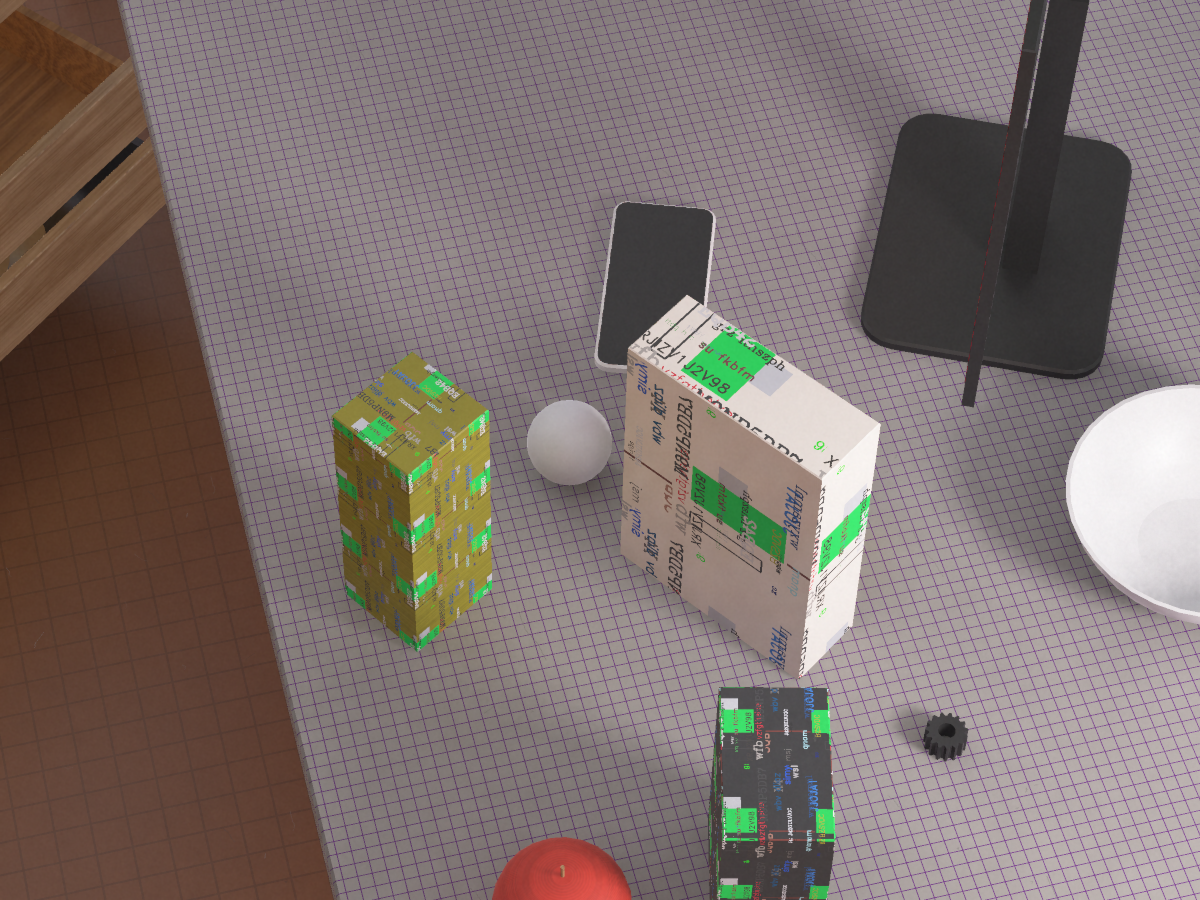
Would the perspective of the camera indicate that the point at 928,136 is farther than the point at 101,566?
No

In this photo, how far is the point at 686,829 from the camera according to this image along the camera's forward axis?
2.06 meters

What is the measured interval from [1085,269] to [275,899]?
34.51 inches

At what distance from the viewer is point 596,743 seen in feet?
6.87

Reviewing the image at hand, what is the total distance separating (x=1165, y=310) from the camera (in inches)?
91.05

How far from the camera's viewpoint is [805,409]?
6.492 ft

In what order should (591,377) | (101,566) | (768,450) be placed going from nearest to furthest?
(768,450) < (591,377) < (101,566)

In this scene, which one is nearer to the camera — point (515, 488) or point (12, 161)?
point (515, 488)

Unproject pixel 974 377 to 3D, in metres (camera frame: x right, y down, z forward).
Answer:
(0.233, -0.045, 2.051)

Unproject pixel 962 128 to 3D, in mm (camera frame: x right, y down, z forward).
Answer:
(264, -234, 2399)

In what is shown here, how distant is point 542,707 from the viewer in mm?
2109

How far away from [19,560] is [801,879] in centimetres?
118.7

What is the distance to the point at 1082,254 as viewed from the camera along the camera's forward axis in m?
2.33

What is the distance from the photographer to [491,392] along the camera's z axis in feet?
7.41

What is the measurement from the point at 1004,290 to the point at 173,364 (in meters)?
1.00

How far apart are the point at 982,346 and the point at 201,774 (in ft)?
3.30

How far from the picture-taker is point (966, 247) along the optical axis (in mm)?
2331
